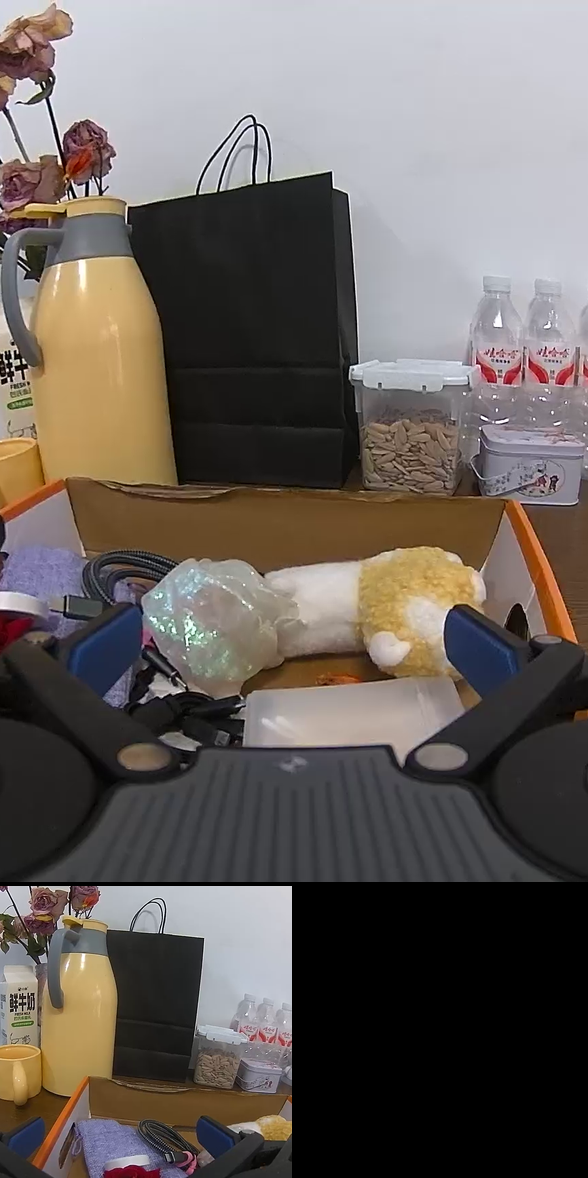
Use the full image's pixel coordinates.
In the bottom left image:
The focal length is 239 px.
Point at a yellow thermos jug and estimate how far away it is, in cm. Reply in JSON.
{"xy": [79, 1012], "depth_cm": 37.8}
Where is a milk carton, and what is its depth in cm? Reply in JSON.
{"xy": [18, 1002], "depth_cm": 46.0}
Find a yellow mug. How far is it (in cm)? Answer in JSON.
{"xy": [16, 1074], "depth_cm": 33.5}
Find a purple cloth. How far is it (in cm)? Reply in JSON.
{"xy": [110, 1141], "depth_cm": 24.3}
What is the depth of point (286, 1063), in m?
0.57
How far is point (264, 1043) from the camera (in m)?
0.55
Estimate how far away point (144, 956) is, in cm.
48.2
